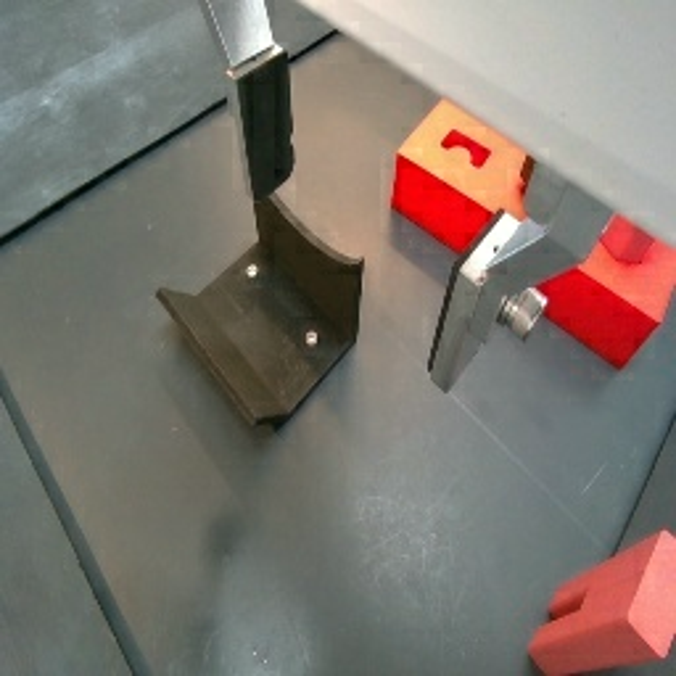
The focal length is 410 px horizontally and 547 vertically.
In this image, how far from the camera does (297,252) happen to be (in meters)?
0.338

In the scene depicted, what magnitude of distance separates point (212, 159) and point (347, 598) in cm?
35.7

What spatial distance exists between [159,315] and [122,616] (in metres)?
0.178

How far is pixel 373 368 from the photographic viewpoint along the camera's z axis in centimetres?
33.6

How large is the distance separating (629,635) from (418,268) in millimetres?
259

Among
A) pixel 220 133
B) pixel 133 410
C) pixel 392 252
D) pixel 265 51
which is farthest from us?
pixel 220 133

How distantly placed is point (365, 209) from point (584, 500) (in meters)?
0.265

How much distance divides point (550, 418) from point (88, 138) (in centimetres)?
48.0

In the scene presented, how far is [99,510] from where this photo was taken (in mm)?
285

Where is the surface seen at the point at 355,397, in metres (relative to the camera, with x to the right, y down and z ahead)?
(0.019, 0.035, 0.324)

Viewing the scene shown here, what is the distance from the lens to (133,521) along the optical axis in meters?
0.282

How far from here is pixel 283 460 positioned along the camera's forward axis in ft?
0.989

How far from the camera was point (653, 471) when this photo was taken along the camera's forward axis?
0.952 ft

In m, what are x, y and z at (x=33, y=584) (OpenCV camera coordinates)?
(-0.174, 0.109, 0.239)

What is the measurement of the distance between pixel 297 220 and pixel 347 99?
0.763ft

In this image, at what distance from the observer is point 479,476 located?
0.297 meters

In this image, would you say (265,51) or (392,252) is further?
(392,252)

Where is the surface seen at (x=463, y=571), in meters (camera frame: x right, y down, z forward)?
(0.087, 0.115, 0.269)

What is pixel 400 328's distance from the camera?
1.157 feet

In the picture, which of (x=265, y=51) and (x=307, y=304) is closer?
(x=265, y=51)

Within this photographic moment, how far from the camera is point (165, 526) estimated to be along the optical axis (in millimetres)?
281

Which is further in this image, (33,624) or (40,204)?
(40,204)

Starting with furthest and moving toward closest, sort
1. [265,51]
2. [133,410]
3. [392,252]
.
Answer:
[392,252]
[133,410]
[265,51]
